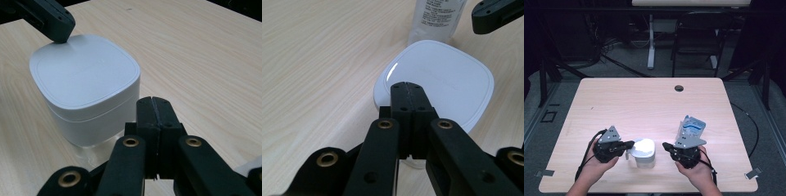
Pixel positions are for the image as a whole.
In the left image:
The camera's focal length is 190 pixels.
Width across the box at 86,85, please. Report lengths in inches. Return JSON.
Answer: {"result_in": 2.8}
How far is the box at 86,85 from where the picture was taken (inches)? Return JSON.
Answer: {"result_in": 5.2}
